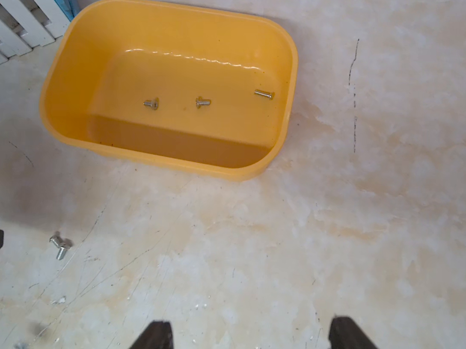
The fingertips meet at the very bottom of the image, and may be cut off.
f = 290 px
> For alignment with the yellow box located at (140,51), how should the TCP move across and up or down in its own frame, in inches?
5.4 inches left and 2.3 inches up
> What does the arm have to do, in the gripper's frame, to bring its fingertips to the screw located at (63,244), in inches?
7.8 inches left, 4.2 inches down and 7.2 inches forward
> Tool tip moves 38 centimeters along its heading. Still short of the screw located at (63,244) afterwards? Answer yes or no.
no
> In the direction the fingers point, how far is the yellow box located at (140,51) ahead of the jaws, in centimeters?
33.2 centimeters
